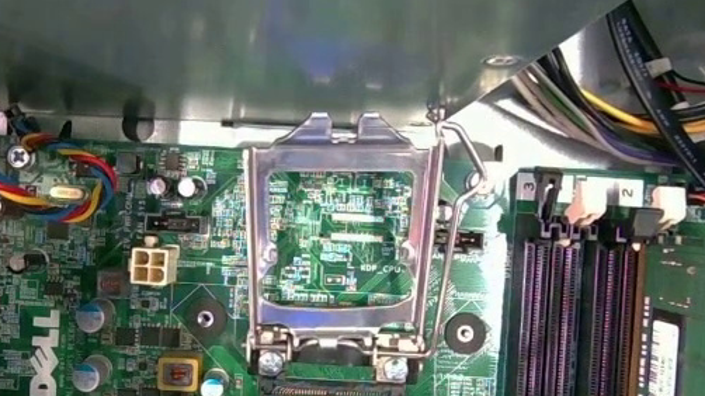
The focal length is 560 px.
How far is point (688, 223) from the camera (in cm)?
15.8
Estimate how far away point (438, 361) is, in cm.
15.9
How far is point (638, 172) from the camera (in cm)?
15.9
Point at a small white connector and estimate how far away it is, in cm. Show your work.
Position in the image: (584, 208)
Edge pixels: (585, 180), (585, 225)
Size in pixels = 225 − 180 = 45 px
True size ≈ 1.2 cm
Distance = focal length × true size / size in pixels = 560 × 1.2 / 45 = 14.9 cm
